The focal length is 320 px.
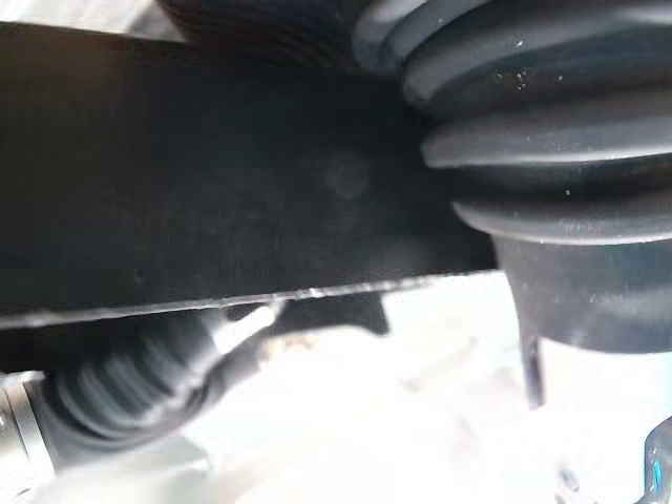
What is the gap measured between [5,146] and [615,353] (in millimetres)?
153

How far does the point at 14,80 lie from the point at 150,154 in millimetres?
41

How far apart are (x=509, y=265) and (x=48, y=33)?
13.6cm

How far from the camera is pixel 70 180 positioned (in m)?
0.094

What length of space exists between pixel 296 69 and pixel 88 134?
62 mm

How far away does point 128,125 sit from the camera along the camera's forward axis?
0.091 m

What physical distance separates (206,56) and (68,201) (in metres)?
0.059

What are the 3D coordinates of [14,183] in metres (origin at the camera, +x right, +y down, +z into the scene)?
(-0.091, -0.022, 0.086)

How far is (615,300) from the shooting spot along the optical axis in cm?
5.8

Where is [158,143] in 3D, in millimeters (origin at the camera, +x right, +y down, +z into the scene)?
(-55, -35, 94)

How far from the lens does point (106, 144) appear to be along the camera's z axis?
0.092 meters

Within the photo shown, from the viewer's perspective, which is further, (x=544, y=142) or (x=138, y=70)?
(x=138, y=70)

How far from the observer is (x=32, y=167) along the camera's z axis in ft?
0.285

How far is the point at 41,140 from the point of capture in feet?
0.285

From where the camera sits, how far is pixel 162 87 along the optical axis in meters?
0.091

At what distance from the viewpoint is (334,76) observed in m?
0.091

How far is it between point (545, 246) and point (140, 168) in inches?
4.26

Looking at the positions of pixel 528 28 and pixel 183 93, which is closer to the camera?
pixel 528 28

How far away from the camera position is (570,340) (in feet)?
0.229

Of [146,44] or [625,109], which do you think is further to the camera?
[146,44]

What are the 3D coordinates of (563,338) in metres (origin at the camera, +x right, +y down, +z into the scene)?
(0.049, 0.017, 0.071)
